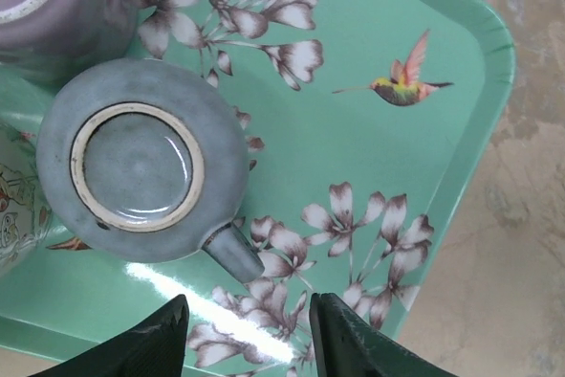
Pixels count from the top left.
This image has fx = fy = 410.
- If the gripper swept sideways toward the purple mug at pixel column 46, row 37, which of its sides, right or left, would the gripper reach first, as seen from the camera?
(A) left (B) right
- (B)
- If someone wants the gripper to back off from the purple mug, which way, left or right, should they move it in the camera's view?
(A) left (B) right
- (B)
